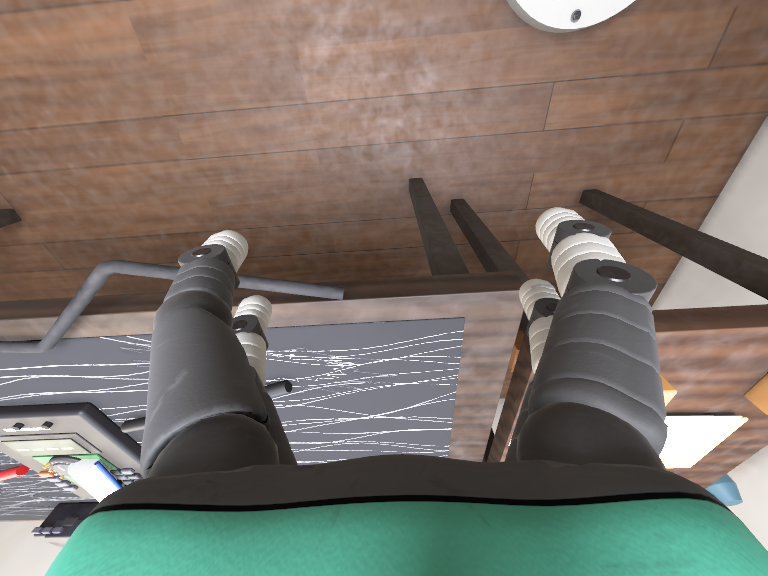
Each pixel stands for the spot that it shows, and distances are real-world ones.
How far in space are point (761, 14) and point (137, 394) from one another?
1.748 m

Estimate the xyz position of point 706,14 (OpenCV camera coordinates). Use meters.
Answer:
(0.876, -0.743, 0.742)

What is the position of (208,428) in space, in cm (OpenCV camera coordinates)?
(-2.8, 2.3, 4.4)

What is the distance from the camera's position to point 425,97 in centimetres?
84.8

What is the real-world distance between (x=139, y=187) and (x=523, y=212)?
1435mm

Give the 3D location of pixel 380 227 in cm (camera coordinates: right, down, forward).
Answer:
(-1.4, -24.0, 108.5)

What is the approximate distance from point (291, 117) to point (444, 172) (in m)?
0.538

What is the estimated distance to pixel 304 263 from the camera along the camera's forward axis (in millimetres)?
1178

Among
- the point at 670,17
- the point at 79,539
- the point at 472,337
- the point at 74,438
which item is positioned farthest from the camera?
the point at 670,17

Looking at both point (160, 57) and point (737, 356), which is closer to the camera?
point (737, 356)

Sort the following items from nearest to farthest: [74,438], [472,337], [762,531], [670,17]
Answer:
[472,337], [74,438], [670,17], [762,531]

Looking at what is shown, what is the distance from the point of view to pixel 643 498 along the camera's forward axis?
2.8 cm

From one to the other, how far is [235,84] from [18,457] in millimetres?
1047

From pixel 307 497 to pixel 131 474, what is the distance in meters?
0.869

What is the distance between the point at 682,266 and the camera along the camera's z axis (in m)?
1.154

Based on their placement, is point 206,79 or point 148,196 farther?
point 148,196

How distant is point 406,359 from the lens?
0.426 metres

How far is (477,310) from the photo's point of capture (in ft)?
1.230

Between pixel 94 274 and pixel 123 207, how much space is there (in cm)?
101.9

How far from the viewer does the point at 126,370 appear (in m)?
0.442

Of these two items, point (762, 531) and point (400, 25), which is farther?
point (762, 531)

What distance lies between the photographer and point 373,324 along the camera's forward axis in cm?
38.6

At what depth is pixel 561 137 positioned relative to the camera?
90.8 centimetres
